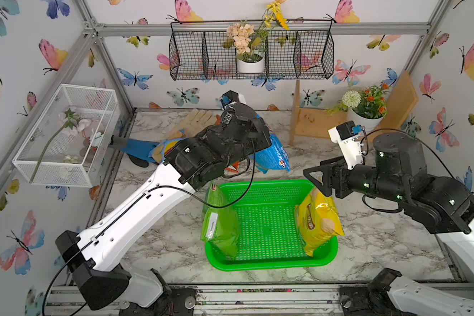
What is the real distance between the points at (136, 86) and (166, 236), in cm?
65.1
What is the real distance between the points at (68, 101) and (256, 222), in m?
0.687
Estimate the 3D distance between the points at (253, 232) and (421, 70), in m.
0.897
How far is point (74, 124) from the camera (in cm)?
76.2
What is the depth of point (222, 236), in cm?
71.5
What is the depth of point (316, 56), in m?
1.023
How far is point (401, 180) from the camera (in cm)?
47.0
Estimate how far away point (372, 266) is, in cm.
82.1
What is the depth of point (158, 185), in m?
0.433
